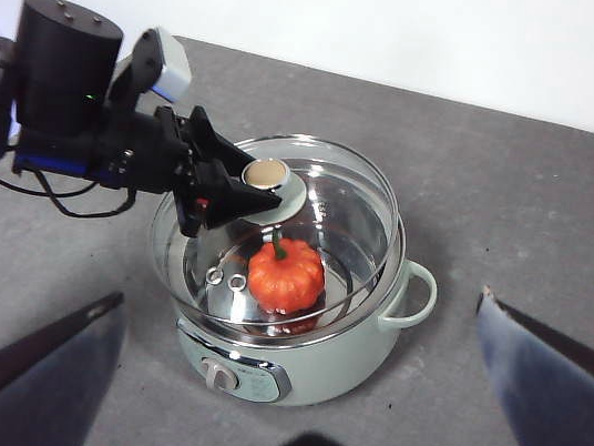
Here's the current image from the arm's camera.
How far from the camera would you say the spot at [203, 159] is in cm? 42.9 centimeters or so.
At which pixel can you see an orange pumpkin, and how far away, in cm? [285, 274], 51.0 centimeters
The pot @ [318, 372] or the spot at [499, 204], farther from camera? The spot at [499, 204] is the farther one.
